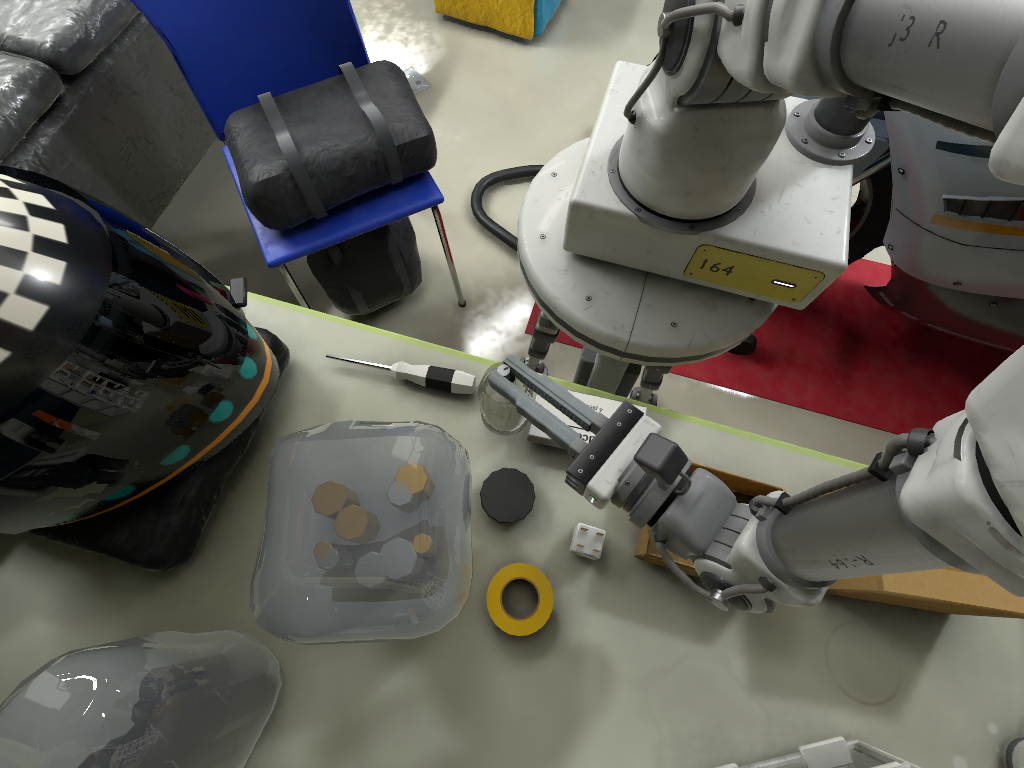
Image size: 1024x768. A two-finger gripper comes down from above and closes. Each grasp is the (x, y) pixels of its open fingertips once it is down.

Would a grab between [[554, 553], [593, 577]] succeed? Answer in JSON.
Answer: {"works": false, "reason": "slips"}

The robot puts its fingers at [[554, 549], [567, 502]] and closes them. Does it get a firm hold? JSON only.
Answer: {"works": false, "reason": "misses"}

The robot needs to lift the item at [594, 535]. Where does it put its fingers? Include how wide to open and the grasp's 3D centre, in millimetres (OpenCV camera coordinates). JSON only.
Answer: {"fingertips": [[562, 534], [610, 549]], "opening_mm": 50, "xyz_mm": [75, 160, 500]}

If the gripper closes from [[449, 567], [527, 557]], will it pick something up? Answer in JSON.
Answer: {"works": false, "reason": "slips"}

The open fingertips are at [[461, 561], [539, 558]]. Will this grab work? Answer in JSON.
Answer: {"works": false, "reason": "slips"}

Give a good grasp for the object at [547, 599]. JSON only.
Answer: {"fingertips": [[488, 633], [548, 564]]}

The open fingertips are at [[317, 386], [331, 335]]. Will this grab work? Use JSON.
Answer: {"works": false, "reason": "off_balance"}

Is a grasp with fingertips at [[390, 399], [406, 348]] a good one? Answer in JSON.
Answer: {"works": true}

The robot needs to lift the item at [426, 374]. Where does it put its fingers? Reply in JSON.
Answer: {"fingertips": [[395, 390], [406, 358]]}

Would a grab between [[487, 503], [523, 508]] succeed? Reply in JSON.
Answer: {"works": false, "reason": "too_narrow"}

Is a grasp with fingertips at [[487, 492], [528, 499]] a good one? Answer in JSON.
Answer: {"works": false, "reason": "too_narrow"}

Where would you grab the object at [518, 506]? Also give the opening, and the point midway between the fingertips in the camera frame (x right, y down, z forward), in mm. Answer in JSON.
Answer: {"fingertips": [[472, 497], [543, 497]], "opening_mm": 75, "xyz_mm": [-4, 120, 520]}

